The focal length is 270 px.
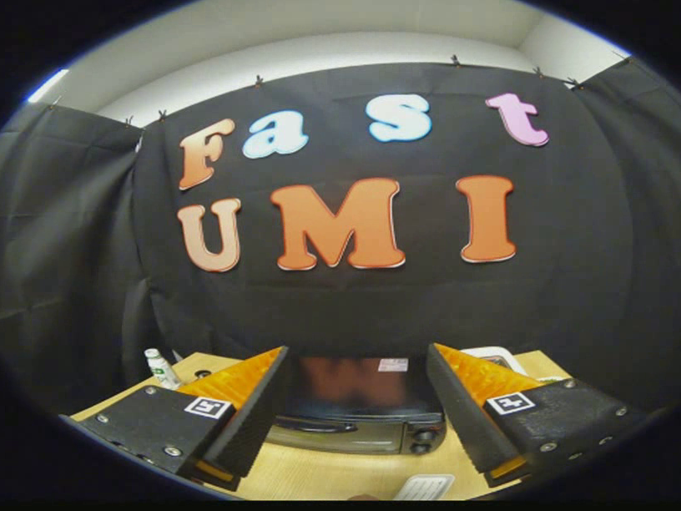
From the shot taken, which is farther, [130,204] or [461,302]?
[130,204]

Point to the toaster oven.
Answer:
(360, 412)

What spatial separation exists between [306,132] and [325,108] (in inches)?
4.15

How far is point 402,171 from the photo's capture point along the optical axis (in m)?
0.696

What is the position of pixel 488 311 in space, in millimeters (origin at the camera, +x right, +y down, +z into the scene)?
(412, 182, 671)

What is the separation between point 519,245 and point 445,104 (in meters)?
0.520

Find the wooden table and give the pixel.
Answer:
(319, 476)

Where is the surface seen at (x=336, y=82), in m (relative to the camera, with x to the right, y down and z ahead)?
(-0.024, -0.643, 0.717)

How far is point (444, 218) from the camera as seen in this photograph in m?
0.681

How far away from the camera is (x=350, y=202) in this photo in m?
0.732

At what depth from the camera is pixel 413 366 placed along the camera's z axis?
0.484 metres

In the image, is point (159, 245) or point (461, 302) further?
point (159, 245)

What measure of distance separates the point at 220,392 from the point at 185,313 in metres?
1.068

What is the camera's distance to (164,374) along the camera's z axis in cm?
49.8

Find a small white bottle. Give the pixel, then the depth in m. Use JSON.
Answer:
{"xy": [160, 366], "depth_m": 0.499}

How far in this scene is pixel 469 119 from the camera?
25.06 inches

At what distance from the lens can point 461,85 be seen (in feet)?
2.067

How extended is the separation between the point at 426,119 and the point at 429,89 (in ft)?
0.439

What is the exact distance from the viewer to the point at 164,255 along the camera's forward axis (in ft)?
3.098

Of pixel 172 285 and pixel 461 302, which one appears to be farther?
pixel 172 285
